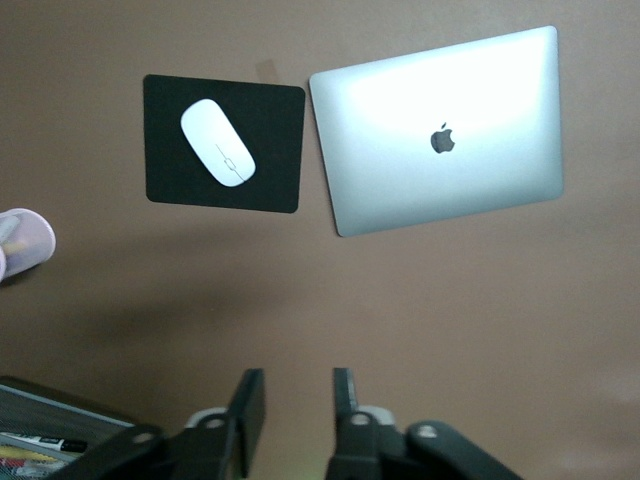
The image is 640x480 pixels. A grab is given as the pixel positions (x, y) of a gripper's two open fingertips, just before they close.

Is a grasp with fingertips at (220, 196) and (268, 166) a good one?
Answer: No

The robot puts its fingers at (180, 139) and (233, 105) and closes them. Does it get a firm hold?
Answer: Yes

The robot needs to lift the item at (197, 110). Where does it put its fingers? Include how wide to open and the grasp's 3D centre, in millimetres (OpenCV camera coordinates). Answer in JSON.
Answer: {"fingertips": [[195, 159], [245, 128]], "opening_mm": 77, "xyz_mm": [-132, -128, 496]}

